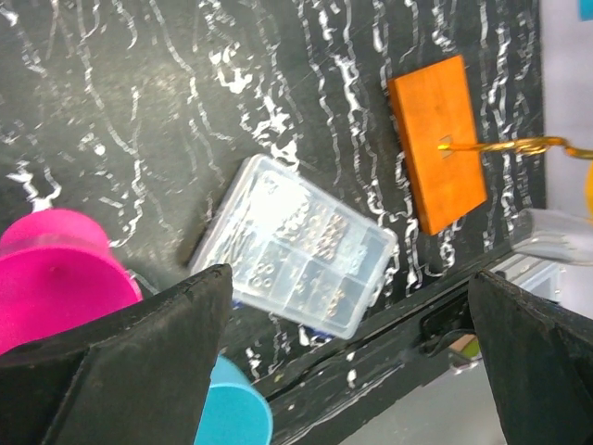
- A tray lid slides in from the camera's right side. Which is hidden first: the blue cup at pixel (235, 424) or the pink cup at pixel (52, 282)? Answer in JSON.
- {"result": "the blue cup"}
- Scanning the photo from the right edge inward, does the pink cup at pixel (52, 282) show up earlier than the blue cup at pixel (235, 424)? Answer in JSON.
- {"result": "no"}
